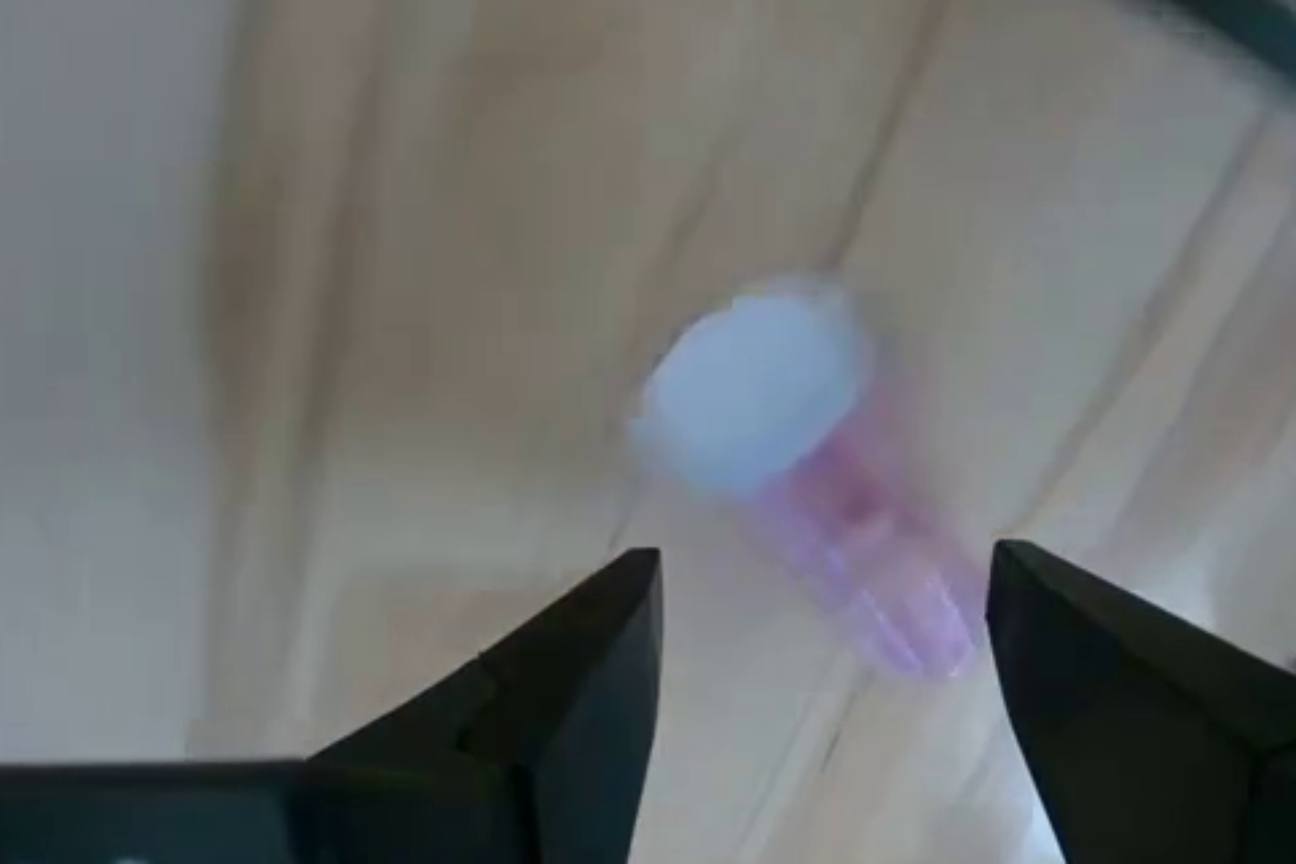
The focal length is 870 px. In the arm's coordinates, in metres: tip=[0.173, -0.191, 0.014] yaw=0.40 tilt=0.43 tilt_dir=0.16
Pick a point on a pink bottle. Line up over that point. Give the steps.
Pink bottle: at (800, 470)
Where the gripper would land: (755, 497)
Offset right in the image ~ 0.007 m
Offset up in the image ~ 0.002 m
Image right, in the arm's axes = (cos(yaw), sin(yaw)) = (cos(0.40), sin(0.40)) = (0.921, 0.389)
Image up, in the arm's axes = (-sin(yaw), cos(yaw)) = (-0.389, 0.921)
Move = offset right * image right + offset up * image up = 0.007 * (0.921, 0.389) + 0.002 * (-0.389, 0.921) = (0.006, 0.005) m
Target = tip + move = (0.173, -0.191) + (0.006, 0.005) = (0.179, -0.186) m
Distance to move = sqrt(0.006**2 + 0.005**2) = 0.008 m
Lined up to begin with (within 0.02 m)? 0.008 < 0.02, so yes
